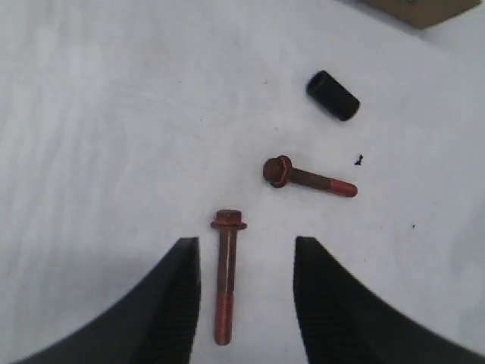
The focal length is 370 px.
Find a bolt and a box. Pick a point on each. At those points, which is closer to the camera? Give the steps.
Bolt: at (228, 221), depth ≈ 19.2 cm
Box: at (421, 14), depth ≈ 26.4 cm
Comparison: 19.2 < 26.4
Answer: bolt
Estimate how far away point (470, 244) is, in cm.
29.5
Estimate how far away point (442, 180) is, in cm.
28.0
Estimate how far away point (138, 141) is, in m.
0.179
